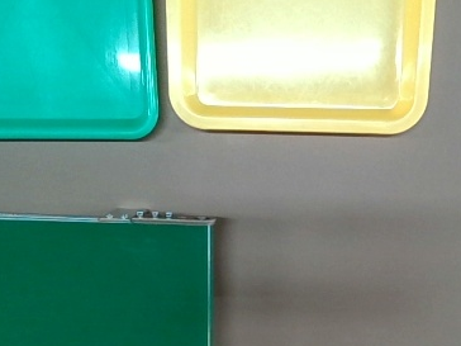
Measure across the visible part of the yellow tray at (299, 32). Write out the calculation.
Actual size: about 26.5 cm
Opposite edges: (169, 35), (431, 35)
Size in the image = 431 - 169 = 262 px
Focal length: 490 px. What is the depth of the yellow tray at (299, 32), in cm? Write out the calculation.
Distance from the camera = focal length * actual size / size in the image = 490 * 26.5 / 262 = 49.6 cm
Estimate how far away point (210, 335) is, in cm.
52.2
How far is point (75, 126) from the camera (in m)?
0.520
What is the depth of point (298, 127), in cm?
51.1
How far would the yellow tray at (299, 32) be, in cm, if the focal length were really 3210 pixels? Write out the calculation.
Distance from the camera = focal length * actual size / size in the image = 3210 * 26.5 / 262 = 324.7 cm
